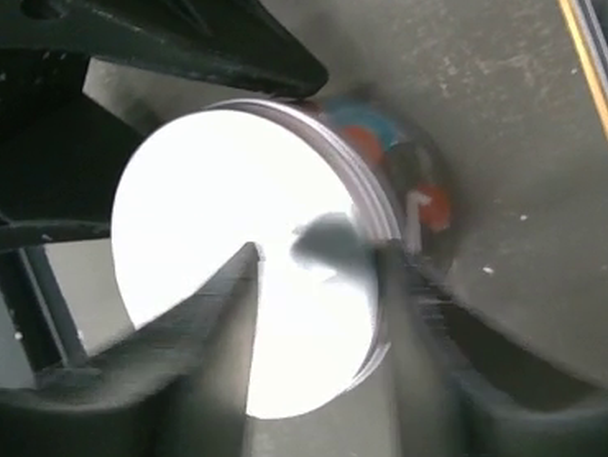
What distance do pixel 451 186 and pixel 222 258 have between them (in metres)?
0.08

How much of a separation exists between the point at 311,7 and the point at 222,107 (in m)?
0.07

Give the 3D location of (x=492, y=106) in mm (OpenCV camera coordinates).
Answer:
(57, -37, 192)

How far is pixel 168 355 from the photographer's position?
0.09 meters

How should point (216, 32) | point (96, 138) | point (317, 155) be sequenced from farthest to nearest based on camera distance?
point (96, 138), point (216, 32), point (317, 155)

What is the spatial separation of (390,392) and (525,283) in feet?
0.21

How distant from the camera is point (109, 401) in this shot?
6.5cm

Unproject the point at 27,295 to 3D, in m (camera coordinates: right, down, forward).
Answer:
(-0.139, 0.033, 0.336)

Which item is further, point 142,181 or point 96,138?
point 96,138

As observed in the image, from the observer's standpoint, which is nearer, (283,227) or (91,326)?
(283,227)

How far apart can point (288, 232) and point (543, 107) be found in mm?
88

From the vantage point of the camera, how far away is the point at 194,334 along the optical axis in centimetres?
9.4

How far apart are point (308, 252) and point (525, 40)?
93 mm

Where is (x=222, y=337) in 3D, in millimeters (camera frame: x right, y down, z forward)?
(-12, 16, 99)

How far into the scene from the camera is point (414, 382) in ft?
0.34

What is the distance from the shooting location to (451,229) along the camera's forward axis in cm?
20.7

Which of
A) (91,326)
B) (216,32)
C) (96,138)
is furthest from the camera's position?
(91,326)

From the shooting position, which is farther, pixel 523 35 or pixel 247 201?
pixel 523 35

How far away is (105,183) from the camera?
0.23 meters

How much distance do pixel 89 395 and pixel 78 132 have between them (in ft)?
0.61

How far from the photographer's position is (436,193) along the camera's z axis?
0.673 feet

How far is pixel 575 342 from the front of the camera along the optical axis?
0.20 meters

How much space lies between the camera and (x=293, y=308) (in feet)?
0.52
